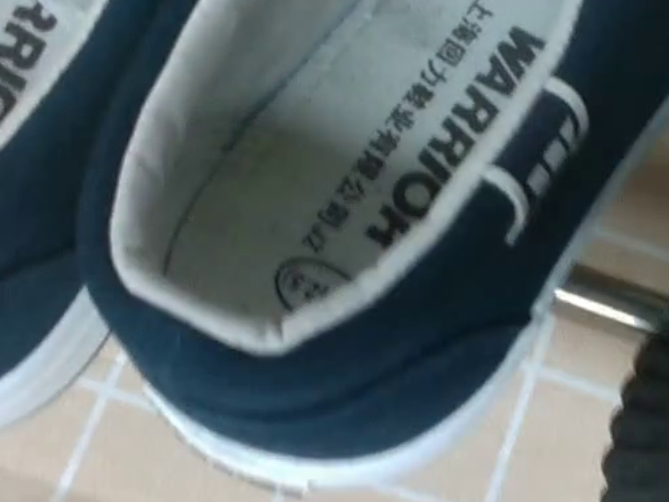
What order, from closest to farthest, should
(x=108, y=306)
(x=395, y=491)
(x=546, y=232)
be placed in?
(x=108, y=306) < (x=546, y=232) < (x=395, y=491)

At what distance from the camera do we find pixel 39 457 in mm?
303

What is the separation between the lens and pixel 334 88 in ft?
0.698

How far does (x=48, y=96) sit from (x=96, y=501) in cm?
14.8

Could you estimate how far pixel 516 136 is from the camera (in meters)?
0.167

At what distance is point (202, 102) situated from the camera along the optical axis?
183 mm

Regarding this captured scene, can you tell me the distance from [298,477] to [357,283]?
51mm

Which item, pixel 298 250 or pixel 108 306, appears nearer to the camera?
pixel 108 306

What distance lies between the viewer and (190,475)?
300mm

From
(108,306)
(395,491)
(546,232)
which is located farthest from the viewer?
(395,491)

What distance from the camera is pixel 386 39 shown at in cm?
21.6

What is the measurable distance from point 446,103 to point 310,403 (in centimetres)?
7.3

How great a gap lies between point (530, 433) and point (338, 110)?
0.391 ft

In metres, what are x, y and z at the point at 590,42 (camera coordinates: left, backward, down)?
(-0.038, -0.179, -0.031)

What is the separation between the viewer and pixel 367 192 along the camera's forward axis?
207mm

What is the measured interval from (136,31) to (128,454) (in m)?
0.147

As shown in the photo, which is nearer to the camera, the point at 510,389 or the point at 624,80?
the point at 624,80

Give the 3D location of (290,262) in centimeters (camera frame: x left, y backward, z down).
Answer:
(0.7, -20.4, 0.2)

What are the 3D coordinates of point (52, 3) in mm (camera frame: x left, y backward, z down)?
(48, -216, -43)

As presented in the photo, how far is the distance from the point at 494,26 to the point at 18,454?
16.3cm

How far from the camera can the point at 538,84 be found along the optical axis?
0.172 meters

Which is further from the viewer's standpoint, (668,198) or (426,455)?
(668,198)

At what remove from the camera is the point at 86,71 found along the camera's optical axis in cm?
17.8
